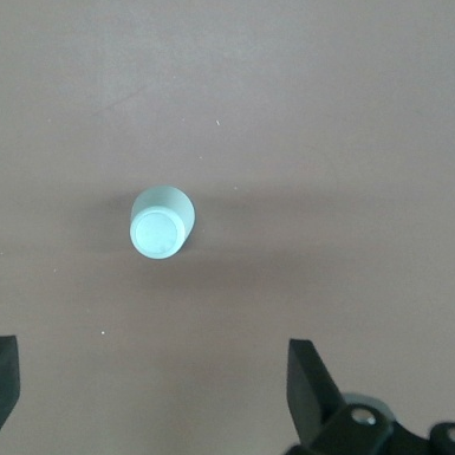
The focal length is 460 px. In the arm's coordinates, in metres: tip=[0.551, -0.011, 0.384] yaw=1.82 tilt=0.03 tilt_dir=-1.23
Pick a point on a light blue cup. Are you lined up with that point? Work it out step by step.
Light blue cup: at (163, 216)
Spot straight below the gripper: (184, 197)
Offset right in the image ≈ -0.019 m
Offset up in the image ≈ -0.007 m
Image right, in the arm's axes = (cos(yaw), sin(yaw)) = (cos(1.82), sin(1.82)) = (-0.247, 0.969)
Image up, in the arm's axes = (-sin(yaw), cos(yaw)) = (-0.969, -0.247)
Move = offset right × image right + offset up × image up = -0.019 × (-0.247, 0.969) + (-0.007) × (-0.969, -0.247) = (0.011, -0.017) m
Goal = tip + move = (0.551, -0.011) + (0.011, -0.017) = (0.562, -0.028) m
Distance to move = √(0.011² + (-0.017)²) = 0.02025 m
Lined up (within 0.02 m)? 0.02025 ≥ 0.02, so no
